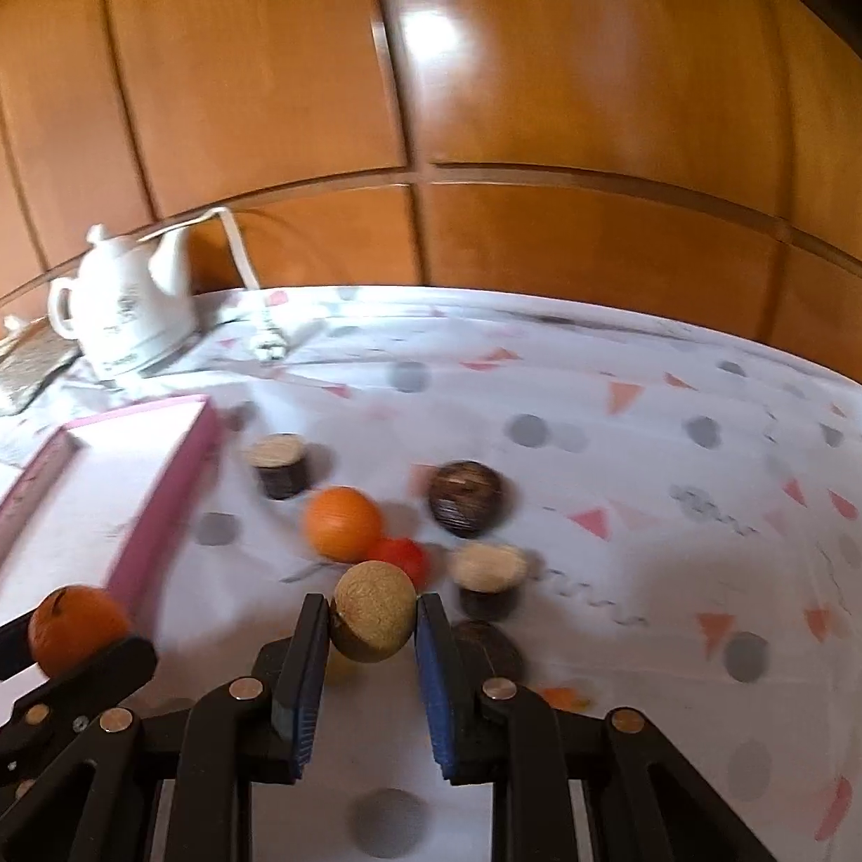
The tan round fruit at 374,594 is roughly 23 mm across.
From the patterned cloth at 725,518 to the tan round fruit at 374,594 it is 239 mm.
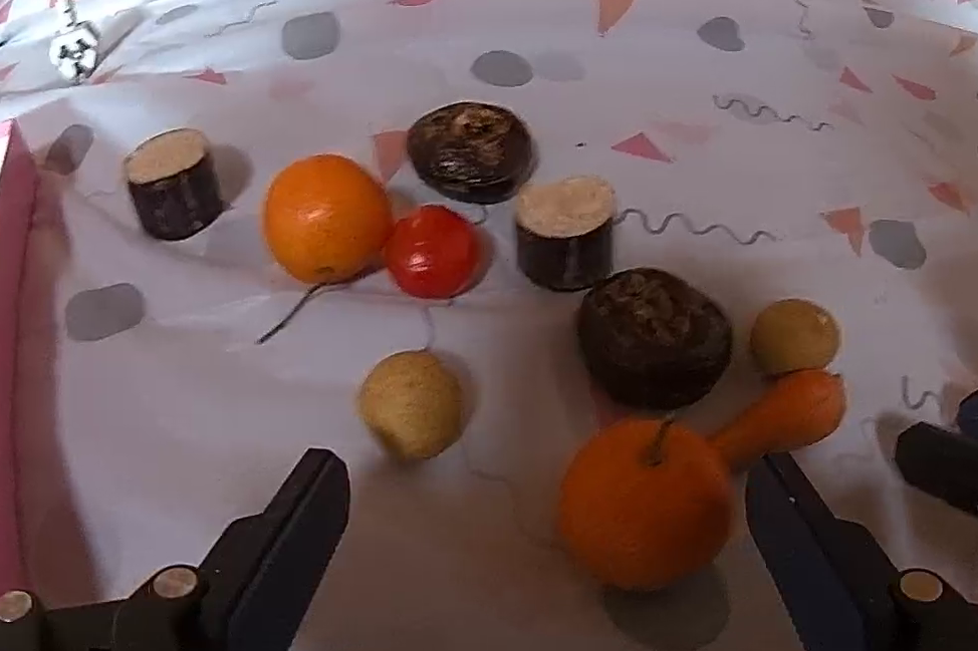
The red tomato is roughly 28 mm across.
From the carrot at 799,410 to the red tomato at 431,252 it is 114 mm.
